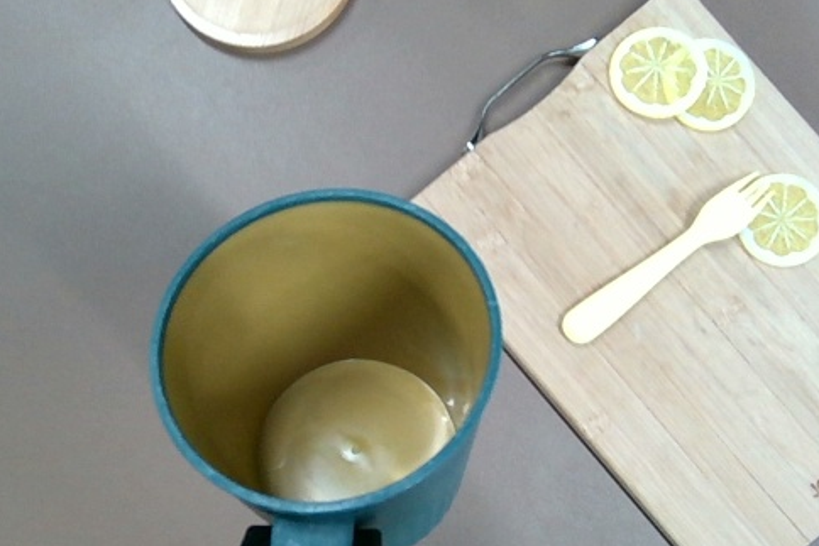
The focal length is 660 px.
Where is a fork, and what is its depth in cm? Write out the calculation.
Pixel: (733, 208)
Endpoints: (568, 339), (764, 183)
Apparent size = sqrt((764 - 568)^2 + (339 - 183)^2) = 251 px
True size ≈ 16.1 cm
Depth = focal length * true size / apparent size = 660 * 16.1 / 251 = 42.3 cm
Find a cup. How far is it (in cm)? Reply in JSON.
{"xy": [324, 278], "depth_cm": 17.7}
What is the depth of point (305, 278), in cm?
17.6
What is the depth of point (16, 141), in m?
0.45
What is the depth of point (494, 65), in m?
0.44
